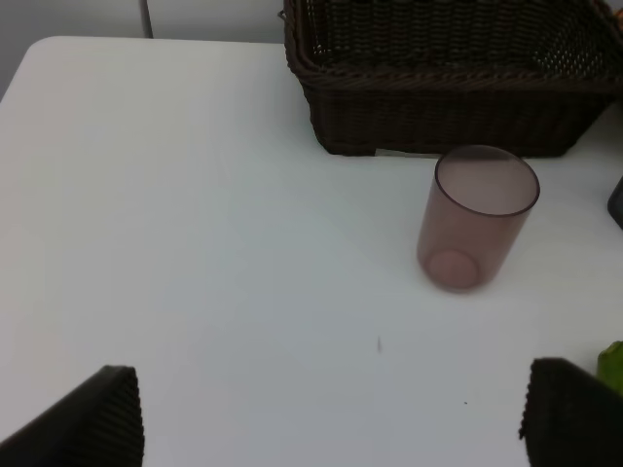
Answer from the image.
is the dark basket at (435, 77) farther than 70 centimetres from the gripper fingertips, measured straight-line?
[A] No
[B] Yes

A

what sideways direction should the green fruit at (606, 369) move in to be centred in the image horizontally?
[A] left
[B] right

A

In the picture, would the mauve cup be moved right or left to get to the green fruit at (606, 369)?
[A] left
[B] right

B

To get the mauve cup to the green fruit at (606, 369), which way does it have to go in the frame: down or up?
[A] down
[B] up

A

